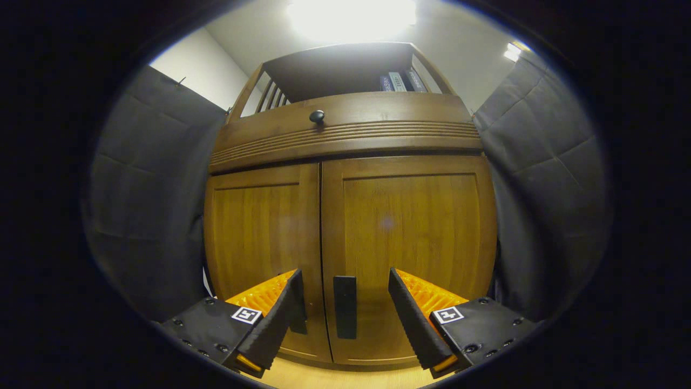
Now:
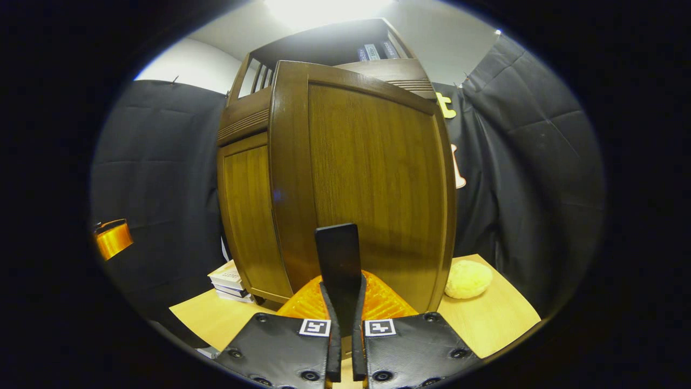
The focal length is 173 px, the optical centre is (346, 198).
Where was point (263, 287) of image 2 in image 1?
hidden
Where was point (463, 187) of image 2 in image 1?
hidden
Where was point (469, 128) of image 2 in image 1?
hidden
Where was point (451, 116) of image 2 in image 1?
hidden
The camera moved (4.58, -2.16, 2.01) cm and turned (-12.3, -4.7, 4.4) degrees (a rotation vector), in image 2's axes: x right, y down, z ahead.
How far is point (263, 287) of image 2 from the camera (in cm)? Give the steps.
In image 1: hidden, so can't triangulate
Depth by eye ≈ 35.9 cm
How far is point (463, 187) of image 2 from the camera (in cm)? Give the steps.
In image 1: hidden, so can't triangulate
Depth by eye ≈ 84.7 cm
